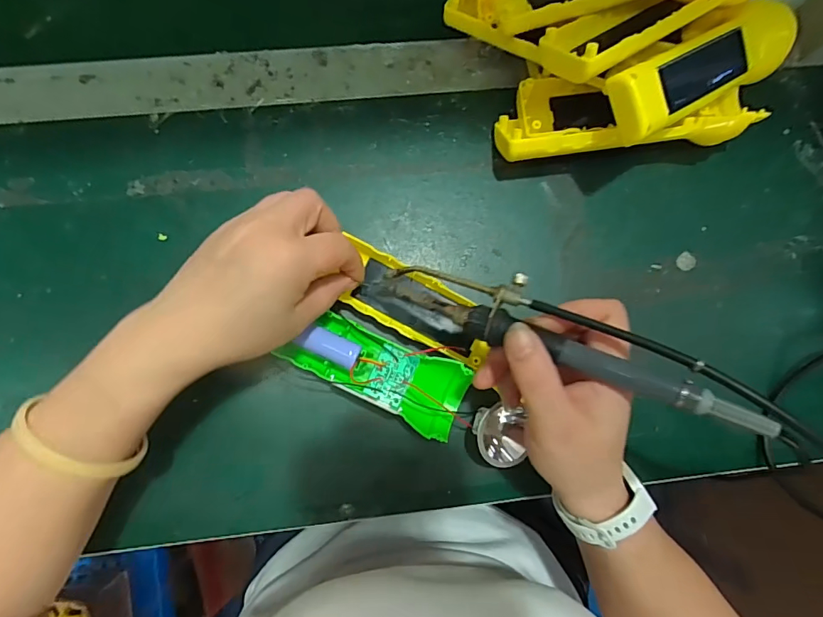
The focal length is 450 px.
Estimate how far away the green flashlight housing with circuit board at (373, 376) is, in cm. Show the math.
Endpoints: (276, 351), (454, 422)
Physical span ≈ 12.8 cm
Apparent span = √((454 − 276)² + (422 − 351)²) = 192 px
Depth = focal length × physical span ÷ apparent span = 450 × 12.8 ÷ 192 = 30.0 cm
